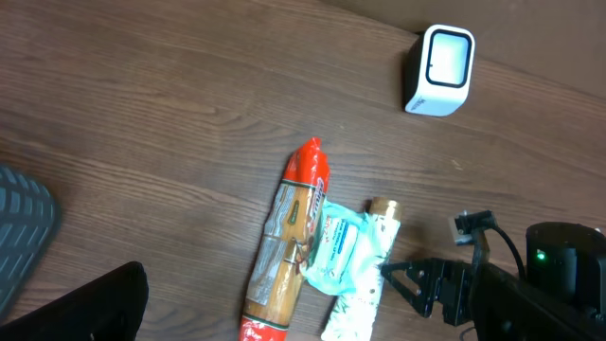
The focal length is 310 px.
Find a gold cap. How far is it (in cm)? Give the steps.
Position in the image: (385, 207)
Edges: (371, 204), (402, 211)
Apparent size = sqrt((402 - 371)**2 + (211 - 204)**2) = 32 px
Physical size ~ 4.5 cm
Depth = focal length * physical size / apparent size = 310 * 4.5 / 32 = 43.6 cm
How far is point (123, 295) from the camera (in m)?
0.07
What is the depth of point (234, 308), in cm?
41.4
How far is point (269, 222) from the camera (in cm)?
42.1
